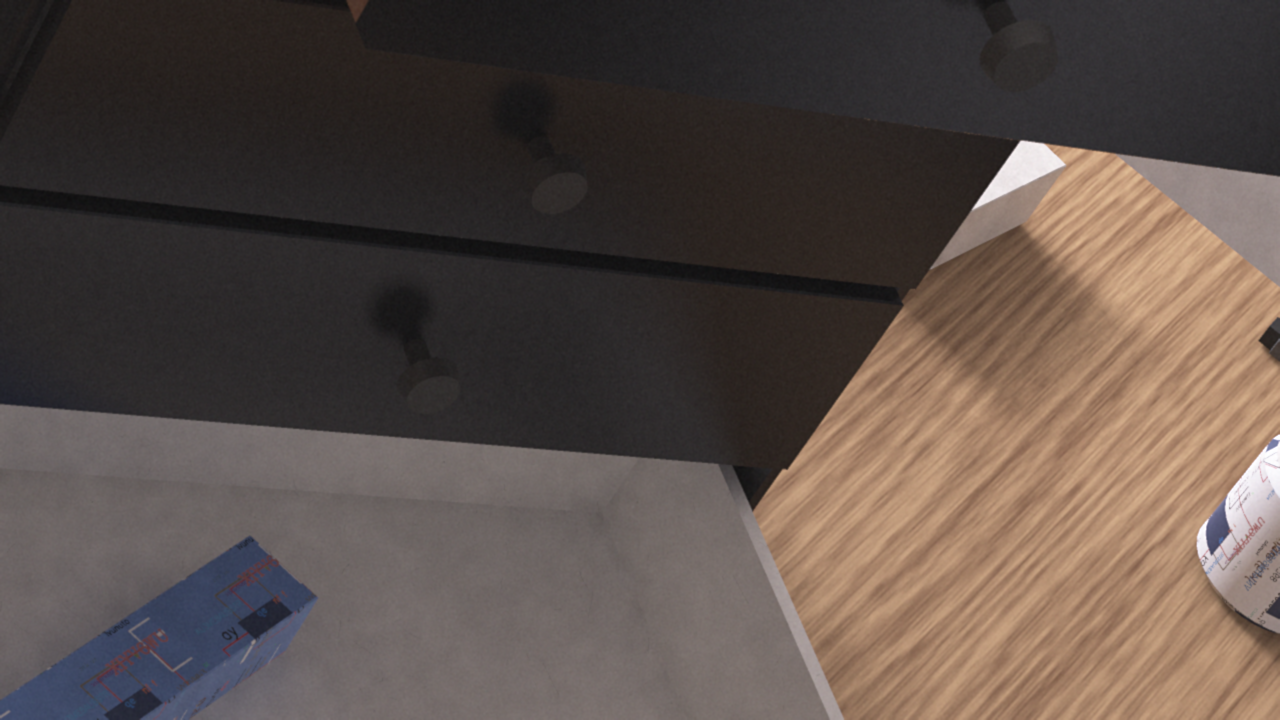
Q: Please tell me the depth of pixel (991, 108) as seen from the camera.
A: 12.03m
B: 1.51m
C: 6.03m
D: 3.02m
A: B
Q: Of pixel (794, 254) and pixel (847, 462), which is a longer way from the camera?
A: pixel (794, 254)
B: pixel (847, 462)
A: B
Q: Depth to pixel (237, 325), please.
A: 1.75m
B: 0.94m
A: A
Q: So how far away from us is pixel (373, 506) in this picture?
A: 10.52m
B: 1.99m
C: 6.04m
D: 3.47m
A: B
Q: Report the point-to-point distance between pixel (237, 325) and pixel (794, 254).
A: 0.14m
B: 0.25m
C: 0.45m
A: B
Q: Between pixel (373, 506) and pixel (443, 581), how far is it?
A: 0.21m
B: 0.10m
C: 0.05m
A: C
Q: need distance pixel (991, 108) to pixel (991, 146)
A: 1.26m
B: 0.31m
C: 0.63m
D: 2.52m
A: B
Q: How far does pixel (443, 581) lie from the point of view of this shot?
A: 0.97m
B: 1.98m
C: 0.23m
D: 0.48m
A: B
